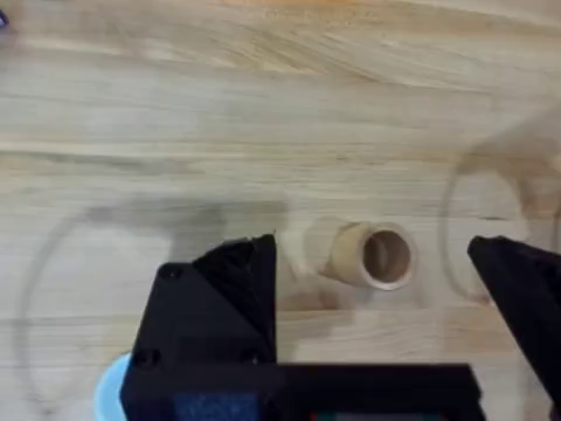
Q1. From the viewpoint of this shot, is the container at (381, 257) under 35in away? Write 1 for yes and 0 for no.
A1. 1

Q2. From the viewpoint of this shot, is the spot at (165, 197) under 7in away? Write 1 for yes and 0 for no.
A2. 0

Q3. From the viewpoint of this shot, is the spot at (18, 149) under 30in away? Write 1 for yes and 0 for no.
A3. 1

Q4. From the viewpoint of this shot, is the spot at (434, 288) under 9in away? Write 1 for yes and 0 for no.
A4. 0

